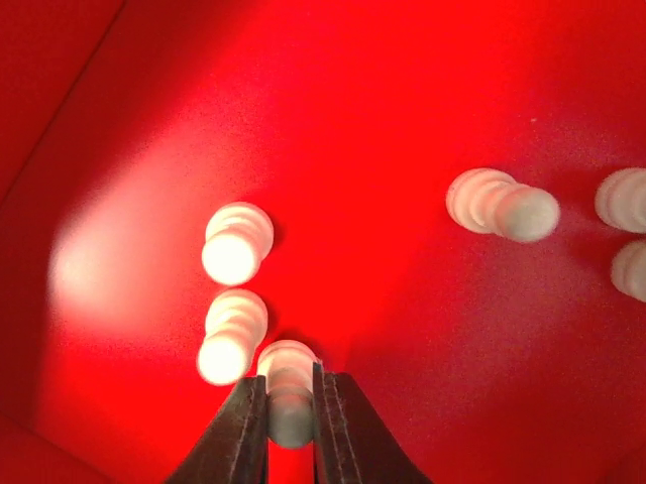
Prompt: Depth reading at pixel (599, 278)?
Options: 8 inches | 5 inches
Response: 5 inches

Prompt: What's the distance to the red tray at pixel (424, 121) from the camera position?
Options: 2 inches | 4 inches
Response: 4 inches

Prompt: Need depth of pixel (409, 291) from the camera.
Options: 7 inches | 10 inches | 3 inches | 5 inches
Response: 5 inches

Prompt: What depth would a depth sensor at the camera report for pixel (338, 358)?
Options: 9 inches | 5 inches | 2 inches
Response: 5 inches

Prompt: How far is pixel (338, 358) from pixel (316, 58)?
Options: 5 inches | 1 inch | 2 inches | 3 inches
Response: 3 inches

